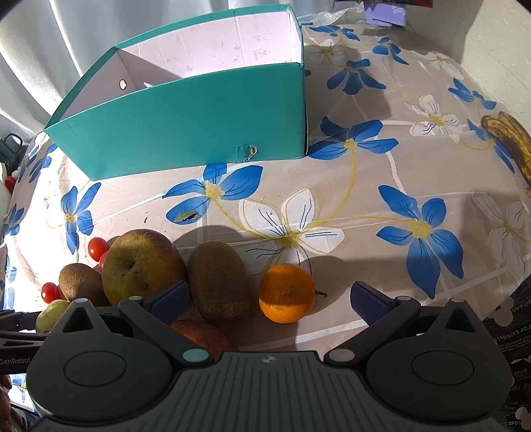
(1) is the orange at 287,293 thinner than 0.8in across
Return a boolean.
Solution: false
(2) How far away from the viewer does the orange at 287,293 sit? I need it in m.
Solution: 0.156m
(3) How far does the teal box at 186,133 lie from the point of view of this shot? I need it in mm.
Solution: 209mm
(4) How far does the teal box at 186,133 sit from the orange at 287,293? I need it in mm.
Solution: 164mm
